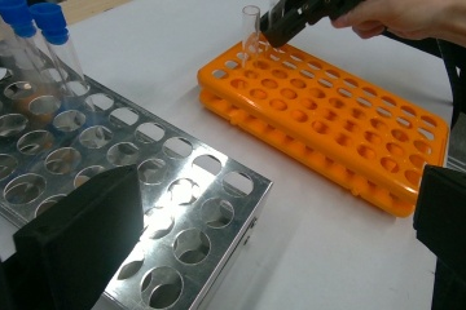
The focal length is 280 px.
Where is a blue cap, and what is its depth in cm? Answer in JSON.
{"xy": [47, 14], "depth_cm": 16.2}
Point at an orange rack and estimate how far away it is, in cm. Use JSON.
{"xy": [352, 131], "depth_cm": 27.2}
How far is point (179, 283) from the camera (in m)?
0.135
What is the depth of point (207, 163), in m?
0.188
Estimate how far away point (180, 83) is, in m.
0.337
